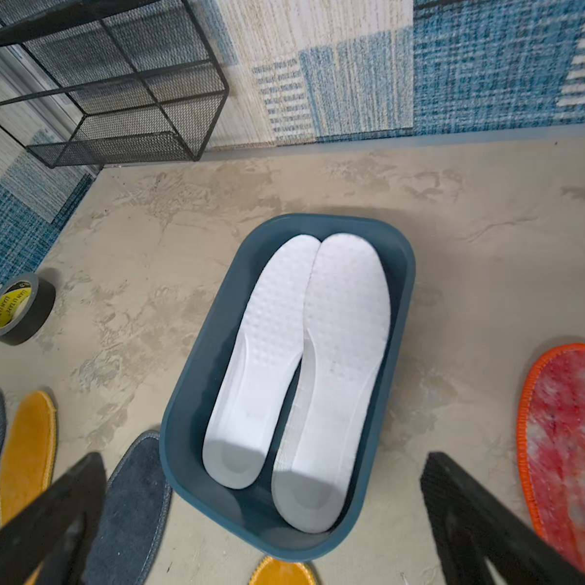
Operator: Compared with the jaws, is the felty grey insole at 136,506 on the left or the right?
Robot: Left.
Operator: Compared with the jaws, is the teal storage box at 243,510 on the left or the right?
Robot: Left.
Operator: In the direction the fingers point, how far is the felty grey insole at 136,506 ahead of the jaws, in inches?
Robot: 5.1 inches.
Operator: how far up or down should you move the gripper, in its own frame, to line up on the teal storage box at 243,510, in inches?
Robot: Down 6.3 inches.
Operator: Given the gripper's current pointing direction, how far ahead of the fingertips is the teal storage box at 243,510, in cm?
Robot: 8.8 centimeters.
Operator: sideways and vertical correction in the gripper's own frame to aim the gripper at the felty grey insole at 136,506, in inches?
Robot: Left 4.9 inches; down 8.7 inches.
